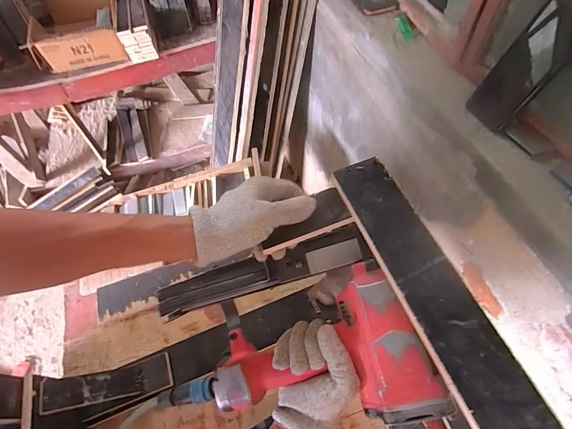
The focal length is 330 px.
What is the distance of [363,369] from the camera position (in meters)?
0.343

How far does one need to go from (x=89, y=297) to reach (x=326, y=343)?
64.3 centimetres

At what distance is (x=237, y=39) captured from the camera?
35.45 inches

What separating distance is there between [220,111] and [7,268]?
96.0 centimetres

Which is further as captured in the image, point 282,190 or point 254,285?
point 254,285

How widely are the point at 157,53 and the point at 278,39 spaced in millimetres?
638

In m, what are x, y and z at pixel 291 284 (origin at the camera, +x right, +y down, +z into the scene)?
(0.013, 0.157, 0.727)

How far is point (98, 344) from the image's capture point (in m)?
0.705

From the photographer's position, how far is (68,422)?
0.580 meters

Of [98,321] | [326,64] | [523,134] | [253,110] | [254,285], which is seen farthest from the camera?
[253,110]

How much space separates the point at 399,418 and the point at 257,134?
95.3 cm

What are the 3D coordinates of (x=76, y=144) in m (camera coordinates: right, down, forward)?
(-1.124, -0.376, 1.797)

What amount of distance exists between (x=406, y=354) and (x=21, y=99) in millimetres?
1566

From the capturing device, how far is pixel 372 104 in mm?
725

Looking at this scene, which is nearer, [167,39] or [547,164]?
[547,164]

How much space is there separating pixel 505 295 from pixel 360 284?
32.9 cm

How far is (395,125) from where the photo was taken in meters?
0.671

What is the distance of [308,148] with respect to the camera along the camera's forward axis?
1.260 m

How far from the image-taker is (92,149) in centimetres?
162.6

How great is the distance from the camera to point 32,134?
1.868m

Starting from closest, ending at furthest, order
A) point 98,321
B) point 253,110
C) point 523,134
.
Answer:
point 523,134
point 98,321
point 253,110

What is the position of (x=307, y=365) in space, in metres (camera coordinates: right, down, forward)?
(0.024, 0.165, 0.354)

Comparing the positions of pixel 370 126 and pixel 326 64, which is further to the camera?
pixel 326 64
